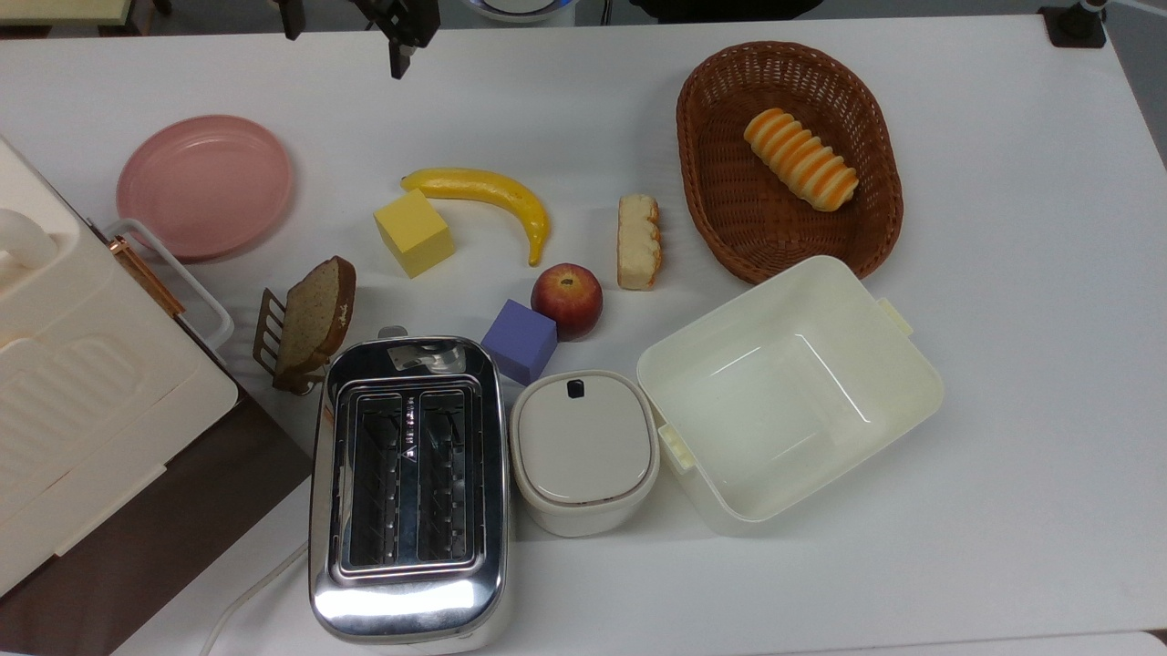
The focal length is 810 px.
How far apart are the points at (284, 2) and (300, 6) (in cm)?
2.3
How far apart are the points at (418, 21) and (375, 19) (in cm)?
3.4
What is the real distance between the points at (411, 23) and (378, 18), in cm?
2.5
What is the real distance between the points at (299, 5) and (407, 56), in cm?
9.9
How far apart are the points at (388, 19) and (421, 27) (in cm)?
2.8
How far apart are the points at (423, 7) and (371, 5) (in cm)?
3.8
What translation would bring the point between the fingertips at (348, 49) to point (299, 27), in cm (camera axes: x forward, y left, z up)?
-0.2, 4.0, 1.7
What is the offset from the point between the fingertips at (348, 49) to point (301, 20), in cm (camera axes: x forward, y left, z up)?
-0.4, 3.7, 2.2
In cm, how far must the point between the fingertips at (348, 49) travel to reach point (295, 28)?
4.4
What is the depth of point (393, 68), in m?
0.65
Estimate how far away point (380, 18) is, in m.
0.60
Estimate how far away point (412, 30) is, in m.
0.61
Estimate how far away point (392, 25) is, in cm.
61.0
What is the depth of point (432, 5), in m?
0.60
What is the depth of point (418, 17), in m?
0.59
